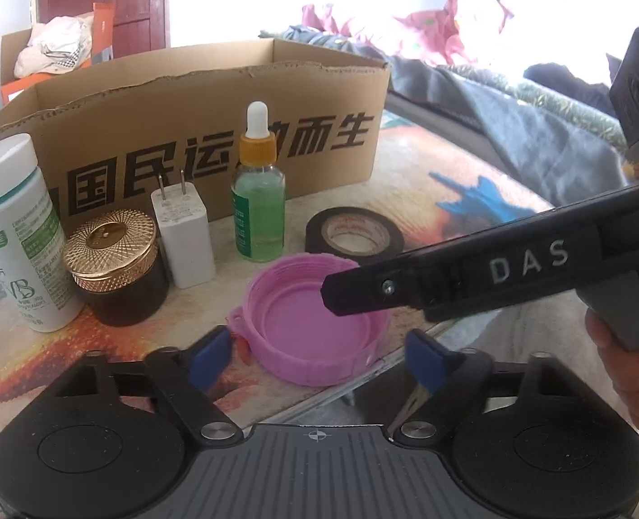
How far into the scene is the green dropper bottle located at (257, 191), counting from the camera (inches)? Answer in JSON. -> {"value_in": 6.7}
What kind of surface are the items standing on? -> They are on a table with a colourful printed top.
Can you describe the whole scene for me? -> A black gripper reaches toward a patterned table holding a white bottle, a dark jar with a gold cap, a white plug, a dropper bottle, a roll of black tape and a shallow pink container. A cardboard box with large printed characters stands behind them. Rumpled fabrics lie in the bright background, and part of a hand shows at the right edge.
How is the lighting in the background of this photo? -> Very bright and washed out at the top
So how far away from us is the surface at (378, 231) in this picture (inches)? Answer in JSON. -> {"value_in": 8.5}
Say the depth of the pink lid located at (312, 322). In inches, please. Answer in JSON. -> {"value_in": 6.4}
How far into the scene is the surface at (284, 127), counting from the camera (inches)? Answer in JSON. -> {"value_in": 8.3}
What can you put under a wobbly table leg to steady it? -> A folded piece of card
